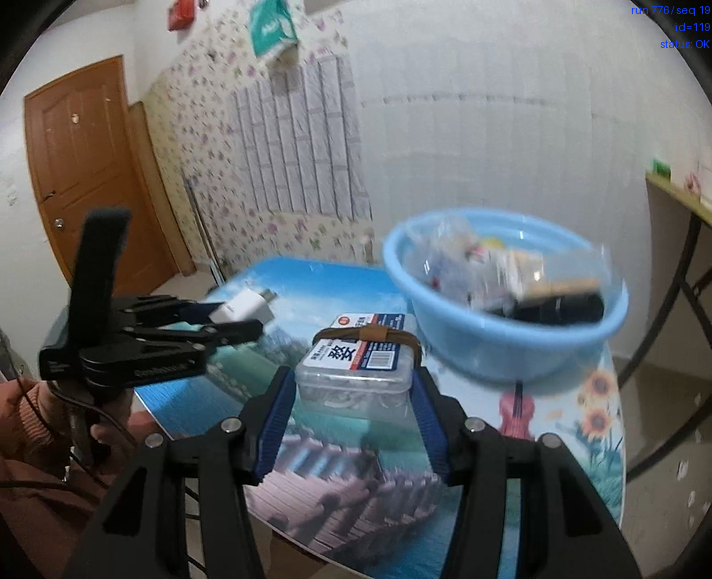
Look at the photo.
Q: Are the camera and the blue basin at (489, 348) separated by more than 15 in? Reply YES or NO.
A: NO
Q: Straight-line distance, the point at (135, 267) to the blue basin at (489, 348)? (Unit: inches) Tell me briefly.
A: Estimated: 87.2 in.
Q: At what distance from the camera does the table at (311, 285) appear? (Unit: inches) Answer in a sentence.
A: The camera is 16.0 in from the table at (311, 285).
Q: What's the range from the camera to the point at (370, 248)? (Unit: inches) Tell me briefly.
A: Estimated at 39.2 in.
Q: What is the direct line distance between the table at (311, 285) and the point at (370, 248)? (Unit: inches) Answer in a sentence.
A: That's roughly 24.7 in.
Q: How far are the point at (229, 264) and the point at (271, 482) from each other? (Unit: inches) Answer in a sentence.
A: They're about 64.6 in apart.
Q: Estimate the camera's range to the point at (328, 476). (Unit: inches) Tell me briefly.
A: About 6.8 in.
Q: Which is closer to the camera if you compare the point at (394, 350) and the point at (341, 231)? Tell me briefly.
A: Should be the point at (394, 350).
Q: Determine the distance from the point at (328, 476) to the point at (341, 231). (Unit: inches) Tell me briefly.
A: Roughly 37.2 in.
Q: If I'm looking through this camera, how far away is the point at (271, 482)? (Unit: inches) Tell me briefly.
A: About 6.7 in from the camera.
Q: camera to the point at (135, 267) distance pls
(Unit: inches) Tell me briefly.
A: About 60.6 in from the camera.
